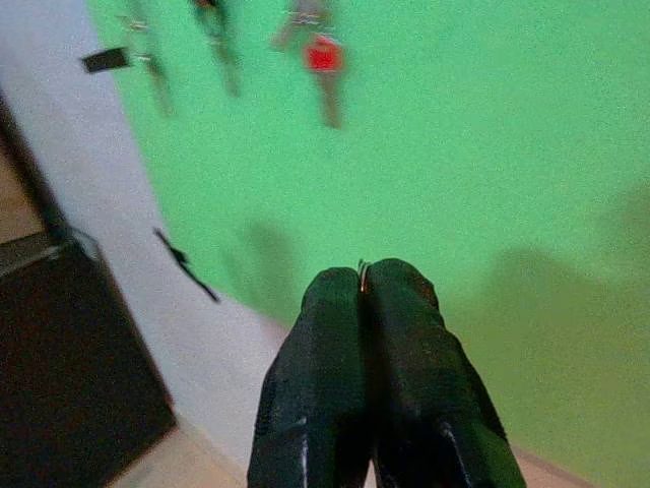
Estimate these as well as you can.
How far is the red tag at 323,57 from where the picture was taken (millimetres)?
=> 221 millimetres
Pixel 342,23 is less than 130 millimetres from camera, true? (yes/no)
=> No
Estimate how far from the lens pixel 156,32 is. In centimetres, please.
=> 32.0 centimetres
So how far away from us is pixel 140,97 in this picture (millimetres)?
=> 380 millimetres
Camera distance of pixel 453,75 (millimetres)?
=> 187 millimetres
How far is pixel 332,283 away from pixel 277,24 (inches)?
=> 8.1 inches
